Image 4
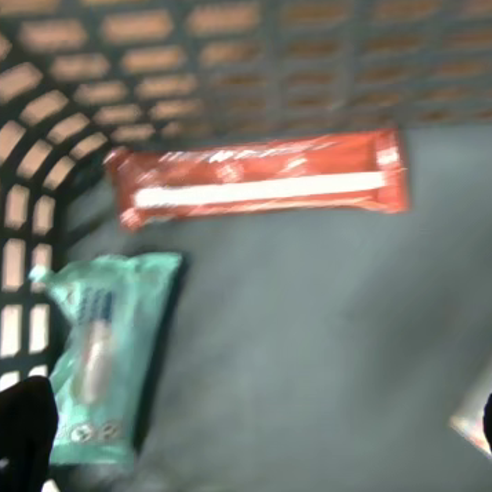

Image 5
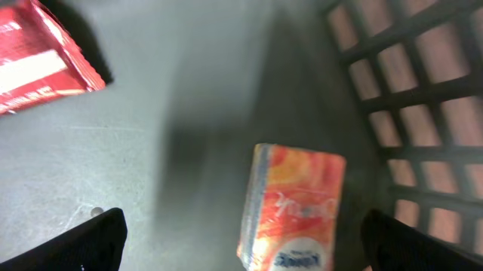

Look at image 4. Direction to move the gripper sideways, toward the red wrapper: right.
